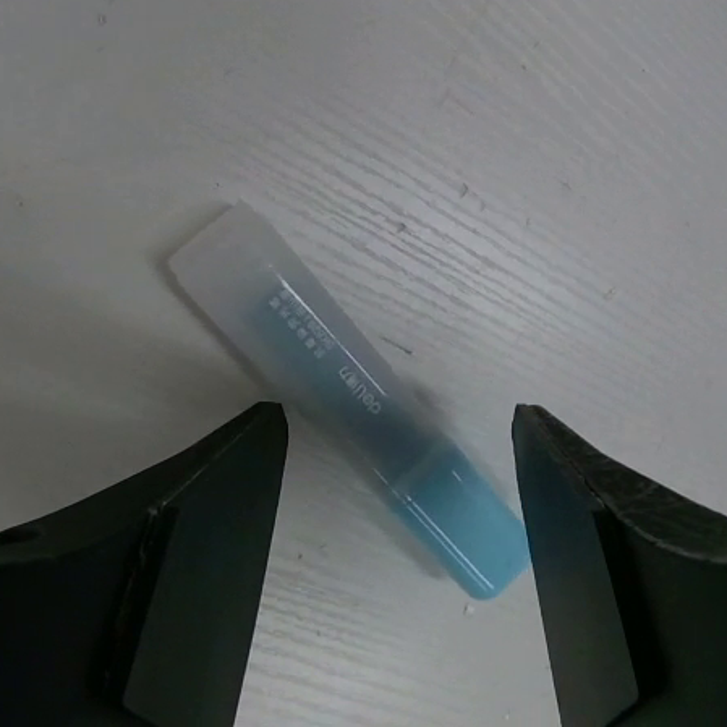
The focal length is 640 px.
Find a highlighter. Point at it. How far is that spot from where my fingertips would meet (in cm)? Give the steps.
Where the fingertips would meet: at (397, 416), depth ≈ 14.9 cm
Highlighter: at (339, 378), depth ≈ 15.3 cm
Forward = object depth − fingertip depth = 15.3 − 14.9 = 0.4 cm
Right of the fingertips ≈ -1.4 cm
Down from the fingertips ≈ -0.9 cm
Distance = √(forward² + right² + down²) = √(0.4² + (-1.4)² + (-0.9)²) = 1.7 cm
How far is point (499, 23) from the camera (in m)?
0.163
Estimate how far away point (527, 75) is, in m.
0.168
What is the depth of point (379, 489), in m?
0.162
